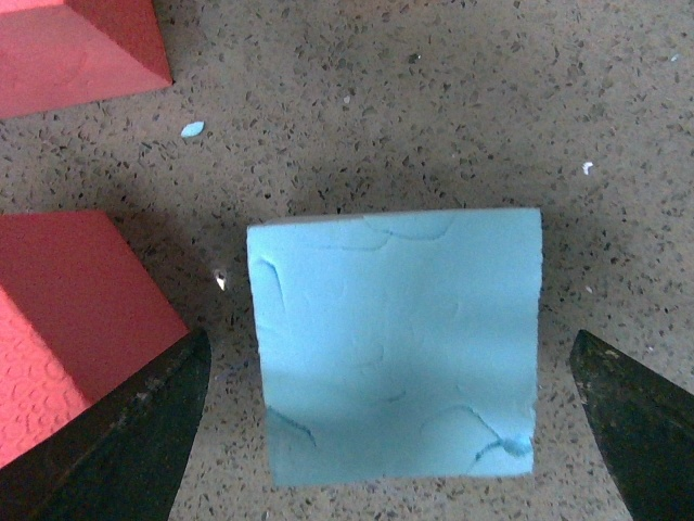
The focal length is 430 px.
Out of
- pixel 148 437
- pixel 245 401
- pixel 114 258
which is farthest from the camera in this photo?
pixel 245 401

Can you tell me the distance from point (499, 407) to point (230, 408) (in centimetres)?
9.6

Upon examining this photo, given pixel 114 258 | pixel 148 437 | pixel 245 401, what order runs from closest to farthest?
pixel 148 437 → pixel 114 258 → pixel 245 401

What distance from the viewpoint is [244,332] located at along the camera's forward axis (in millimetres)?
147

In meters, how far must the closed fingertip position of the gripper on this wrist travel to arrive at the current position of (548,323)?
0.080

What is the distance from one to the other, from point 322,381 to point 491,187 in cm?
9.3

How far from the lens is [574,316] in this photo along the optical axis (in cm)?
15.3

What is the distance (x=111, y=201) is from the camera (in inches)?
5.50

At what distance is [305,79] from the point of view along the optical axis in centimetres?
14.0

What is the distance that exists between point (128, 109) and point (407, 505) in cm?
16.8

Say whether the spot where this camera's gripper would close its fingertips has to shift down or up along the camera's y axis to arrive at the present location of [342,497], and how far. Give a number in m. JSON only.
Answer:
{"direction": "down", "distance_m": 0.066}

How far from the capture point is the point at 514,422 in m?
0.093

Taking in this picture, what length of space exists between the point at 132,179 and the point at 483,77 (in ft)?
0.392

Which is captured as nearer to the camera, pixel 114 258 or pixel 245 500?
pixel 114 258

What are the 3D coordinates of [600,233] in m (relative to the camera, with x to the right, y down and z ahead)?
(0.089, -0.012, 0.150)

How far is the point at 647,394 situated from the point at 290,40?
135mm

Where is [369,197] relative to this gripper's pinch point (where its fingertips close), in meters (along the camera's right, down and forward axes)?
(-0.003, -0.042, 0.042)

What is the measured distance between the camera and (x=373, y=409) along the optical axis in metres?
0.091

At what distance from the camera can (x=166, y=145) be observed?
0.139m

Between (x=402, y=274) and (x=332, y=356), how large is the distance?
0.022 metres

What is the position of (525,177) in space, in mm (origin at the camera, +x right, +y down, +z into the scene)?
(61, -30, 146)

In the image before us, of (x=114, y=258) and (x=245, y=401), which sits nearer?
(x=114, y=258)

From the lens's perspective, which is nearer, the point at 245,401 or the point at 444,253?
the point at 444,253

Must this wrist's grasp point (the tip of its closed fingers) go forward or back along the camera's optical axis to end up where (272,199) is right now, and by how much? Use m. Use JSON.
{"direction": "forward", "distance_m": 0.041}

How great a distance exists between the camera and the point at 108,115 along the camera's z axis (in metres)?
0.137

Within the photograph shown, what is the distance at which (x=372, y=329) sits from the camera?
0.290 feet

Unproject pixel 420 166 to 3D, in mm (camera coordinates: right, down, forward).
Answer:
(24, -33, 144)
